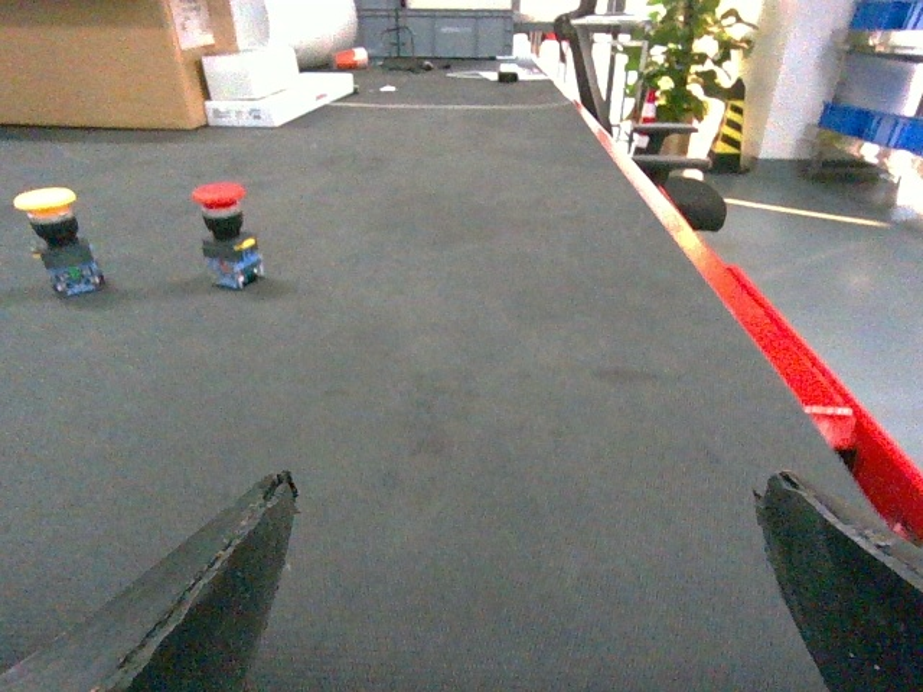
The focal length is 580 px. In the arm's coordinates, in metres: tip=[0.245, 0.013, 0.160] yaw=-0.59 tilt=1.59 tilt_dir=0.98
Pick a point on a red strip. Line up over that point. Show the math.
Red strip: pixel (808, 381)
Going straight down, the gripper lands: below the image
Offset right in the image ~ 0.212 m
Offset up in the image ~ 0.256 m
Image right, in the arm's axes = (cos(yaw), sin(yaw)) = (cos(-0.59), sin(-0.59)) = (0.831, -0.556)
Image up, in the arm's axes = (-sin(yaw), cos(yaw)) = (0.556, 0.831)
Move = offset right * image right + offset up * image up = 0.212 * (0.831, -0.556) + 0.256 * (0.556, 0.831) = (0.319, 0.095) m
New position = tip + move = (0.245, 0.013) + (0.319, 0.095) = (0.564, 0.108) m
Distance to move = sqrt(0.319**2 + 0.095**2) = 0.333 m
Lined up before the move (within 0.02 m)? 0.333 >= 0.02, so no
